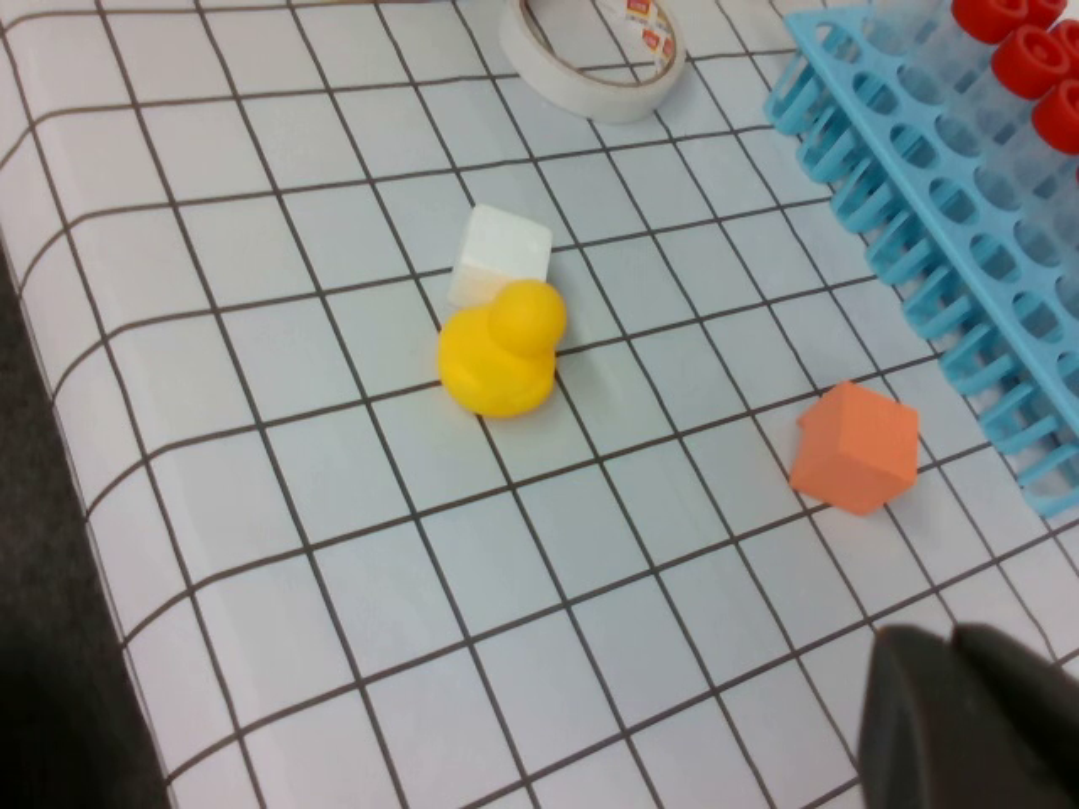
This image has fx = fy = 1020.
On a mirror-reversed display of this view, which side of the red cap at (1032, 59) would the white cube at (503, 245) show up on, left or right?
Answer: right
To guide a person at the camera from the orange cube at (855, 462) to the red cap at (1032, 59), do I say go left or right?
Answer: right
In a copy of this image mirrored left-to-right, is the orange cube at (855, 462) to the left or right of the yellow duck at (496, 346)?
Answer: left
